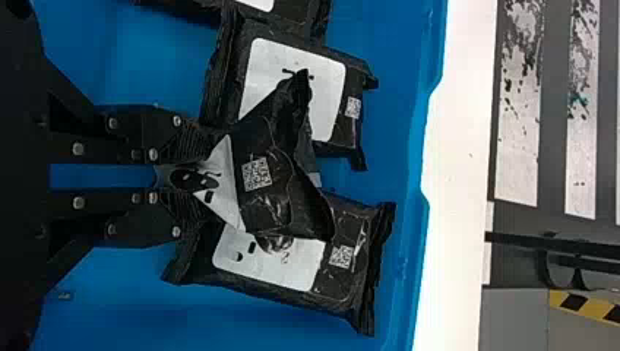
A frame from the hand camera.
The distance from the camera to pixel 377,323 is 0.2 m.
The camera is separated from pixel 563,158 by 2.0 m.
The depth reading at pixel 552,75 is 2.0 m.
